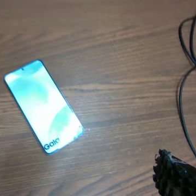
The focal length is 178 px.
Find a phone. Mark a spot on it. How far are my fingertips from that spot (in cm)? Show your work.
Where the fingertips would meet: at (73, 161), depth ≈ 9.5 cm
Phone: at (43, 106), depth ≈ 30.5 cm
Ahead = object depth - fingertip depth = 30.5 - 9.5 = 21.0 cm
Right of the fingertips ≈ -5.4 cm
Down from the fingertips ≈ -2.0 cm
Total distance = √(ahead² + right² + down²) = √(21.0² + (-5.4)² + (-2.0)²) = 21.8 cm
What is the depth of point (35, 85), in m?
0.312
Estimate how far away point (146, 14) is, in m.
0.399
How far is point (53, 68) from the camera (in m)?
0.335
